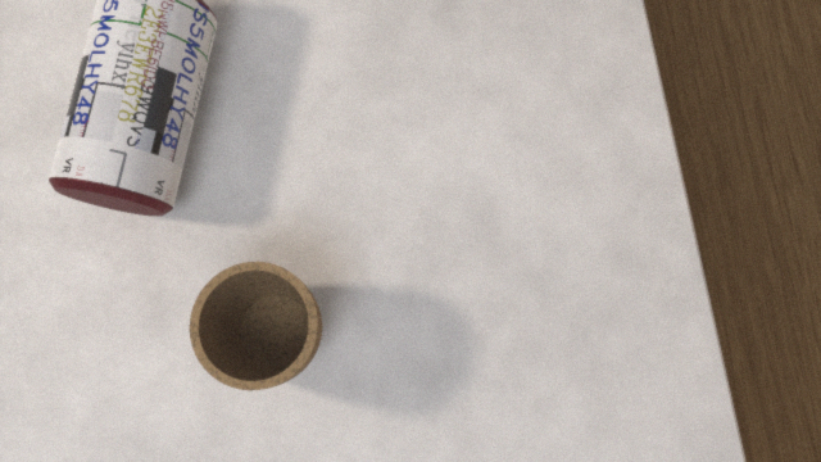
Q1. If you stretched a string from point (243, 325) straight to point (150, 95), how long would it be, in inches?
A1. 5.4

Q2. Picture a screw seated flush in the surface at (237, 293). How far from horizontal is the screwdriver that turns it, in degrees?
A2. 7

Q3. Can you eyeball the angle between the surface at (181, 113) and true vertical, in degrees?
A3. 18

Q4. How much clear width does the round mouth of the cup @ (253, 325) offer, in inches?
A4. 2.2

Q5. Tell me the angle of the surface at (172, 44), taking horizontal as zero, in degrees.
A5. 42

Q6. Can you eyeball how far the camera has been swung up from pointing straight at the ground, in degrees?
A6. 10

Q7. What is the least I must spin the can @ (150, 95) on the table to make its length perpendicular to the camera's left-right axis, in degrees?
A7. 10

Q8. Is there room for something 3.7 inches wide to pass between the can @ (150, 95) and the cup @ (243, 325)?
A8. no

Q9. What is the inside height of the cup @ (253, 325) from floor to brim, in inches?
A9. 2.5

